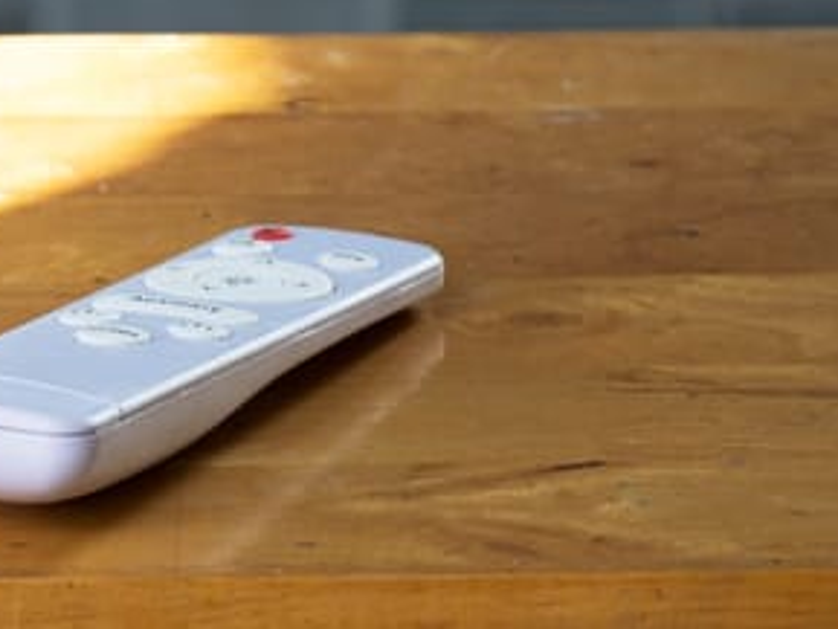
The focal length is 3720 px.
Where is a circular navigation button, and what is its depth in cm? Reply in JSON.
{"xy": [256, 282], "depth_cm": 67.2}
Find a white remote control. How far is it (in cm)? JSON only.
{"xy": [140, 363], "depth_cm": 62.5}
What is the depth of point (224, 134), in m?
0.776
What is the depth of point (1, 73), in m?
0.801
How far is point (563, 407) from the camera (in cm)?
64.9
